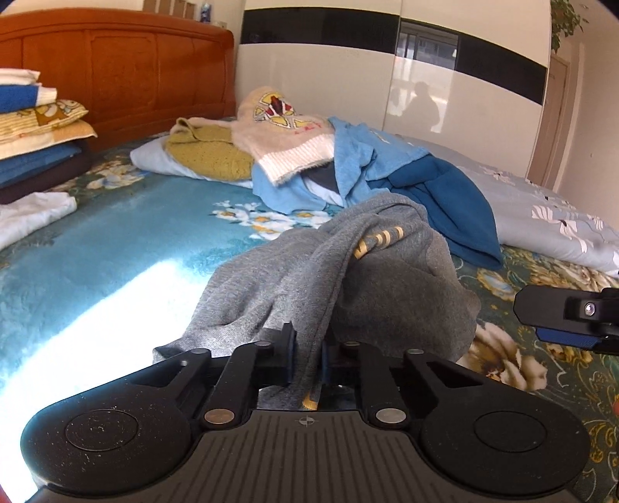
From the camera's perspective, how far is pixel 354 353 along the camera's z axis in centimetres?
10.1

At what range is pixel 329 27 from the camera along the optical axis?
1382 millimetres

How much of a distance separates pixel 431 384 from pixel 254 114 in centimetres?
71.8

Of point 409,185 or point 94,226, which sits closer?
point 94,226

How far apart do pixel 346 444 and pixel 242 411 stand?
0.03 meters

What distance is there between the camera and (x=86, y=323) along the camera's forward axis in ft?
0.75

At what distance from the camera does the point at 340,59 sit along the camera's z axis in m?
1.49

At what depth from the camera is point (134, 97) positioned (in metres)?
0.88

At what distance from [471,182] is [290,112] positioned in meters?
0.45

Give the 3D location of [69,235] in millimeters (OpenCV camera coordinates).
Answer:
(-395, -48, 361)

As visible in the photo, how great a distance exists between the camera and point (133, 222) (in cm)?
42.2

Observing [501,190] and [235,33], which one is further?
[235,33]

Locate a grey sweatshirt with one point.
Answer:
(294, 271)

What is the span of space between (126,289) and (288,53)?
1.92 metres

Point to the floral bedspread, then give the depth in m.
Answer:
(97,248), 0.344 m

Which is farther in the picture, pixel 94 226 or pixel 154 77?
pixel 154 77

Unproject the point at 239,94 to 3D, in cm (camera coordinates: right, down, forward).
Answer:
(-48.4, -123.2, 179.2)

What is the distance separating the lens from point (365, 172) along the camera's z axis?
1.634ft

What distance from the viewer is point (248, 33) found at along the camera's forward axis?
5.026ft
